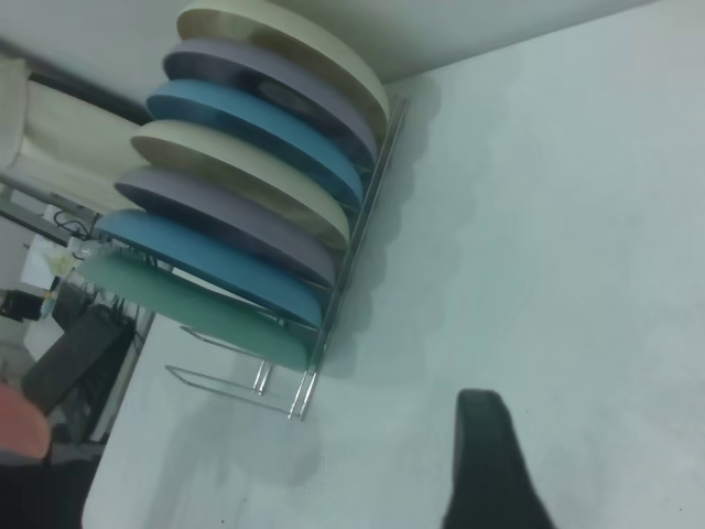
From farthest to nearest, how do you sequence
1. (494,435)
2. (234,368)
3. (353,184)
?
(234,368), (353,184), (494,435)

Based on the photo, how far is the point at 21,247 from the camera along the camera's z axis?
2782mm

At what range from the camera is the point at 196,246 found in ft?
1.489

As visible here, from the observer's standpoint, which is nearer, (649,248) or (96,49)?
(649,248)

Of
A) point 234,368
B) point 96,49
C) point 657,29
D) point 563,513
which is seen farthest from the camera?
point 96,49

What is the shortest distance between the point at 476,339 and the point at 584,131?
147mm

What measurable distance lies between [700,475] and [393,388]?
0.224m

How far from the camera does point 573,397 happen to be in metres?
0.355

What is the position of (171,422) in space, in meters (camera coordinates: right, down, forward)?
(-0.207, 0.180, 0.795)

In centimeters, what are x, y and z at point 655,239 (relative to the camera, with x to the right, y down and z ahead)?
(16.0, -1.6, 35.0)

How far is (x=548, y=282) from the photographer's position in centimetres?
39.8

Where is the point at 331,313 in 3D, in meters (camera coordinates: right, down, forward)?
(-0.014, 0.038, 0.585)

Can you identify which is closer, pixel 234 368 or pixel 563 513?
pixel 563 513

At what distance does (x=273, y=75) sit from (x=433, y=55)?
0.190 meters

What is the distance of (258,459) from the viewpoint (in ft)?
1.973

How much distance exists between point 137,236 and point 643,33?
34.4 centimetres

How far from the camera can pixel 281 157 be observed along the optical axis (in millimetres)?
475

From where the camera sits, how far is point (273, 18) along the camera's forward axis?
46.0 cm

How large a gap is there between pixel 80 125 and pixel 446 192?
0.793 meters

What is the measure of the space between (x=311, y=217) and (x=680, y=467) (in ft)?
0.947

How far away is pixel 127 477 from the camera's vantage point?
33.21 inches

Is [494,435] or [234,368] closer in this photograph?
[494,435]

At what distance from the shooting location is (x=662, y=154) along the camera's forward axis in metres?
0.366
